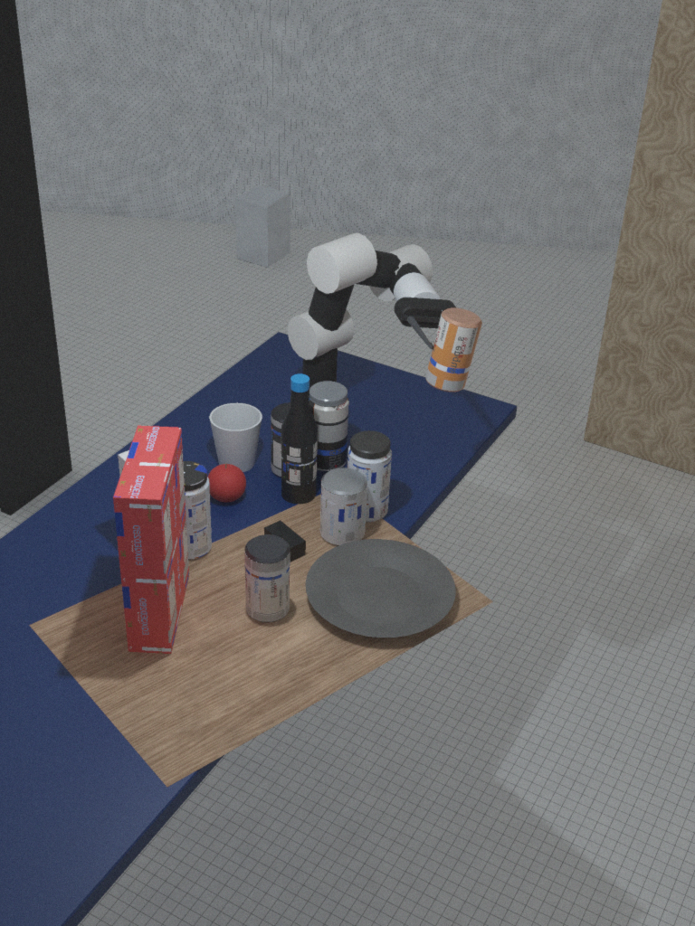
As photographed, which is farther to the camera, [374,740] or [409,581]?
[374,740]

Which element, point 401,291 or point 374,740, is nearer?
point 401,291

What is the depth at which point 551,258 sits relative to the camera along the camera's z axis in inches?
190.98

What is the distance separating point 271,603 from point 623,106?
348.5 cm

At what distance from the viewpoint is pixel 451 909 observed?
7.587ft

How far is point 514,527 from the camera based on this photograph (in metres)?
3.336

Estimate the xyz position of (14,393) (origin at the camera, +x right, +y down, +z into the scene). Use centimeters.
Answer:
(-89.4, -18.6, 315.0)

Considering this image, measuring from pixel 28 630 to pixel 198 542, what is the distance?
292 mm

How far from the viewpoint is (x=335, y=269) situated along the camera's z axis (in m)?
1.953

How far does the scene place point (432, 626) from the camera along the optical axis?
5.669ft

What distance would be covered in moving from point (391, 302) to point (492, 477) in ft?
3.837

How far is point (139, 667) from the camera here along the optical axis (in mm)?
1667

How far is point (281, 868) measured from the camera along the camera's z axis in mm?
2376

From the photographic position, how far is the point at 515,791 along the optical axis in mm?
2558

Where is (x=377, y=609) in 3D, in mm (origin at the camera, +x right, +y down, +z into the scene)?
(46, 223, 1779)

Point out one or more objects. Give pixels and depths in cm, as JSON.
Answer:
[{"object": "can", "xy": [453, 349], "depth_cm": 184.5}]

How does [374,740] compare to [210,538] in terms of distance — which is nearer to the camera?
[210,538]

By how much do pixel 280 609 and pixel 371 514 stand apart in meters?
0.282
